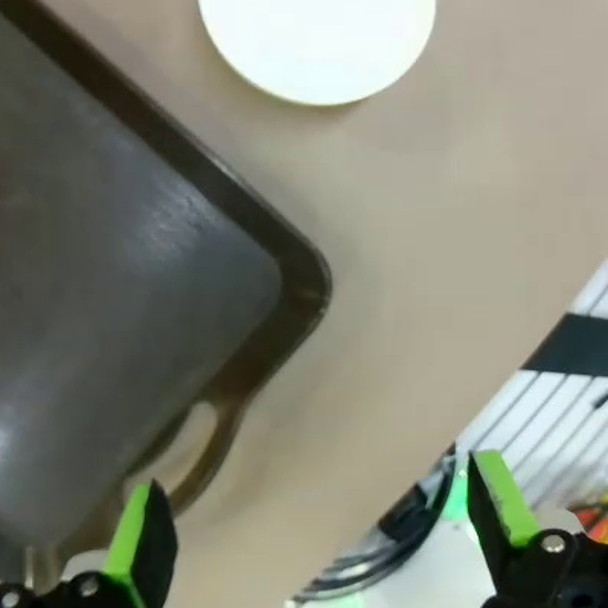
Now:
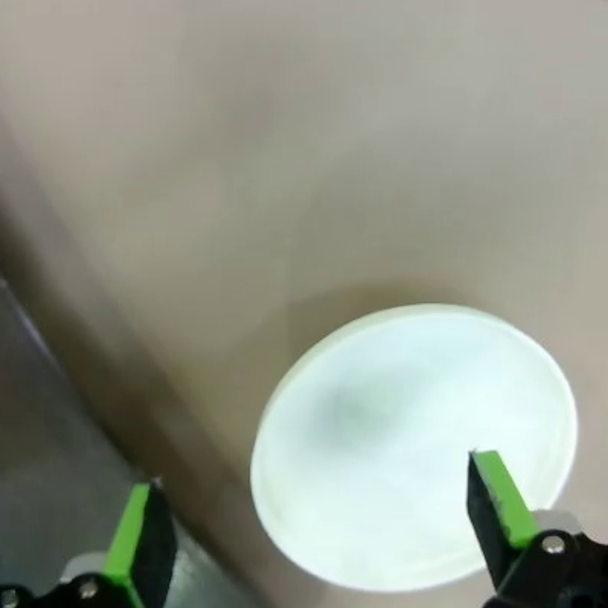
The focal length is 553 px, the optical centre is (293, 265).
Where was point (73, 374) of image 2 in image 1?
[67, 65]
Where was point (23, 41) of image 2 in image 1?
out of view
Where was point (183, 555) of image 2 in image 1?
[184, 205]
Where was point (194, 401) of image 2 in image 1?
[159, 53]
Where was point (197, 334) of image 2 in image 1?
[150, 3]
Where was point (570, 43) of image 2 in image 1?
out of view
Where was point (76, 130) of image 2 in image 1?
out of view
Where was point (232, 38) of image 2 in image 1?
out of view
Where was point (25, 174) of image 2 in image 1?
out of view
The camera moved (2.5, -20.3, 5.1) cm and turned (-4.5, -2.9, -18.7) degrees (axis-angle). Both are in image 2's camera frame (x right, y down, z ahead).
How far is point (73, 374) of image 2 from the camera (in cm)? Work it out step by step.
Same point in image 1: (67, 65)
Lens distortion: too large to triangulate
Estimated depth ≈ 21.1 cm
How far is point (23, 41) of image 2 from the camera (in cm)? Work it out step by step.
Same point in image 1: out of view, so can't triangulate
Estimated depth ≈ 17.9 cm
